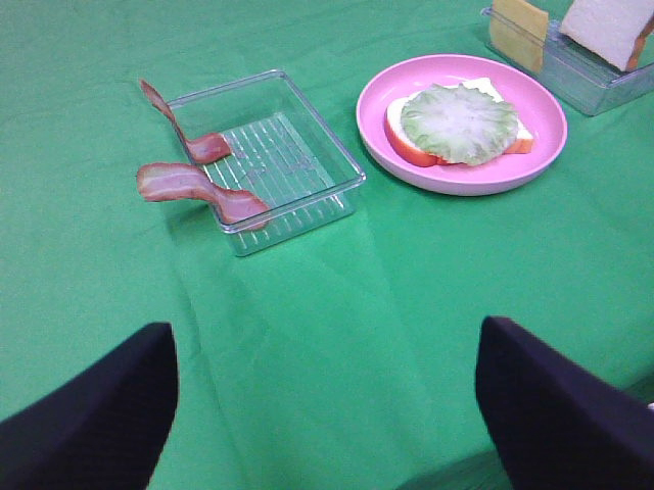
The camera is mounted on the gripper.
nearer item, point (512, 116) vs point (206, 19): point (512, 116)
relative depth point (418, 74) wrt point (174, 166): 16.2 cm
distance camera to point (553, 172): 50.4 cm
